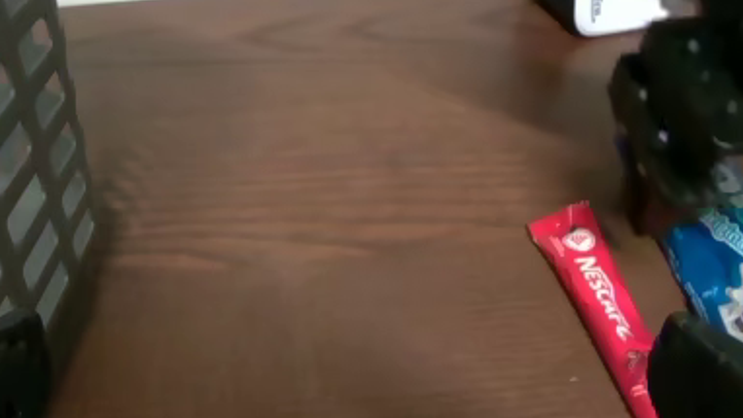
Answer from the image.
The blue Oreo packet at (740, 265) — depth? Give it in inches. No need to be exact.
11 inches
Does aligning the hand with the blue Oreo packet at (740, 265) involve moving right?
yes
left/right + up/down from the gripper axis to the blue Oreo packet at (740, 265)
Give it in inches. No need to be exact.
right 7 inches, down 4 inches
